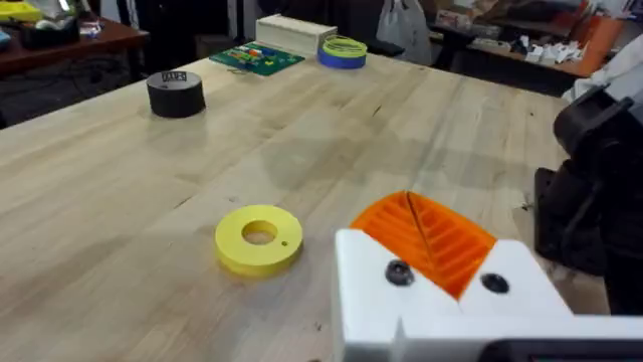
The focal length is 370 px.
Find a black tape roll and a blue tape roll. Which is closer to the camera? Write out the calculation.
Black tape roll: at (175, 86), depth ≈ 57.2 cm
Blue tape roll: at (334, 61), depth ≈ 84.4 cm
Compare the depths: 57.2 < 84.4
Answer: black tape roll
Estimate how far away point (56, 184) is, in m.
0.426
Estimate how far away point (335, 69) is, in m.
0.843
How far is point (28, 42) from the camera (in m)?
1.025
